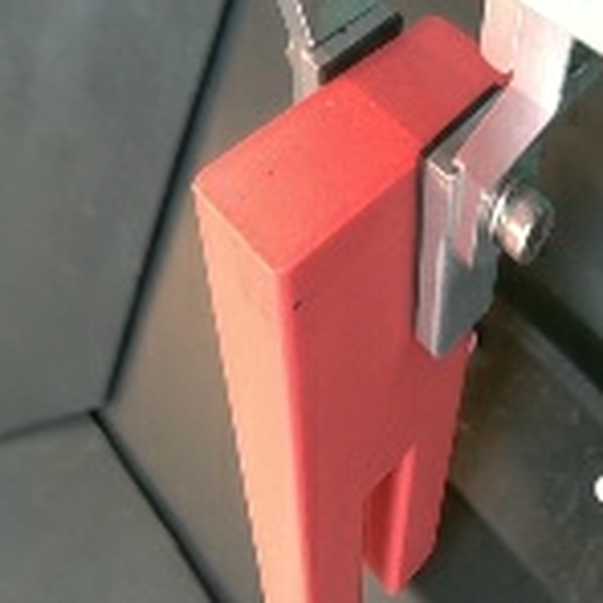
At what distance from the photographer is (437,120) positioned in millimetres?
128

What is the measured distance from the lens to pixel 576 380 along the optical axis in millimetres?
198

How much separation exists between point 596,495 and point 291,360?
172 mm

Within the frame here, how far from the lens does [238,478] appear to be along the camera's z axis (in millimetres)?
371

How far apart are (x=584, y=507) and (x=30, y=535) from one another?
0.34m

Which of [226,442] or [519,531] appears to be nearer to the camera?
[519,531]

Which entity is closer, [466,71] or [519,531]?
[466,71]

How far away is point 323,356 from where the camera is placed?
5.20 inches

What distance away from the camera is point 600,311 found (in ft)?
0.81

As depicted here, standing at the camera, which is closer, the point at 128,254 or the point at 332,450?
the point at 332,450

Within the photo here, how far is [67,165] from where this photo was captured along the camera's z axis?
1.261 feet

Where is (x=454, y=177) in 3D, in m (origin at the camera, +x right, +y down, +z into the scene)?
(0.029, -0.017, 0.119)

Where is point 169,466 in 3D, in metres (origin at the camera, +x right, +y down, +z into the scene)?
(-0.083, 0.079, 0.407)

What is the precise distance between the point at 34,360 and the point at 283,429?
329 millimetres

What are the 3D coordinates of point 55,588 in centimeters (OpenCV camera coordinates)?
(-15.1, 13.3, 39.7)

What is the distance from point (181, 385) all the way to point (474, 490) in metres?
0.20

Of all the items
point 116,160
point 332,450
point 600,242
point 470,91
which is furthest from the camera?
point 116,160

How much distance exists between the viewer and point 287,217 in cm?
11.9

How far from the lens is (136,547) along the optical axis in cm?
40.1

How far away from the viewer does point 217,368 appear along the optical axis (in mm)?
378

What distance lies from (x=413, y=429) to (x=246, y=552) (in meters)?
0.22

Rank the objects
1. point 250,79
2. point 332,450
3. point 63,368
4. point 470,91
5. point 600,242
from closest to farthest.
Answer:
1. point 470,91
2. point 332,450
3. point 600,242
4. point 250,79
5. point 63,368

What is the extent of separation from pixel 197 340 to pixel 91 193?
0.09m
